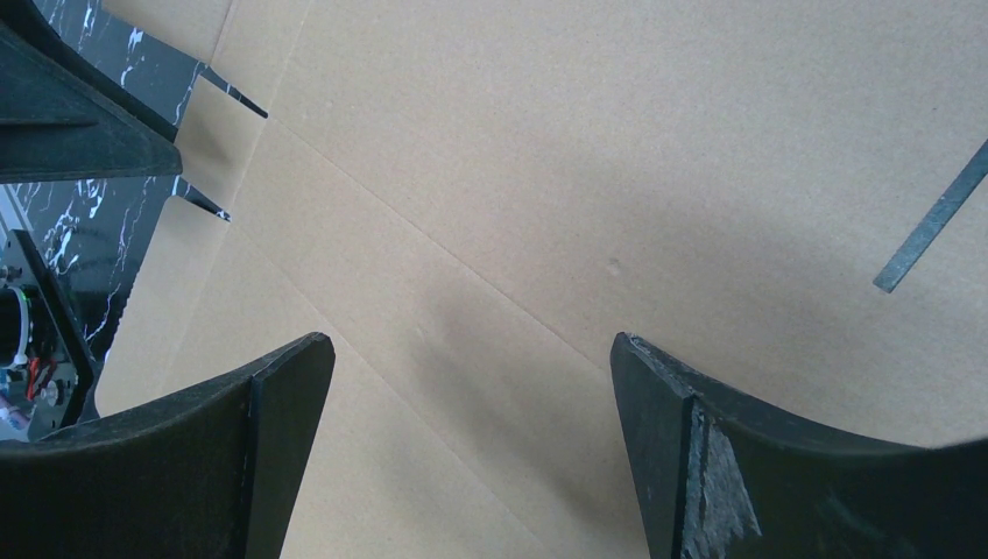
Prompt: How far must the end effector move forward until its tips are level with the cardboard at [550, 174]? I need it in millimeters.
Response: 54

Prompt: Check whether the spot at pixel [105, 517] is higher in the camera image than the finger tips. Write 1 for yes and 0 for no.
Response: 0

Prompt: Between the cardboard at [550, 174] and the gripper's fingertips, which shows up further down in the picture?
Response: the gripper's fingertips

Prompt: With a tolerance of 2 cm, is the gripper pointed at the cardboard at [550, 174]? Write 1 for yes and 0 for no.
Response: 0

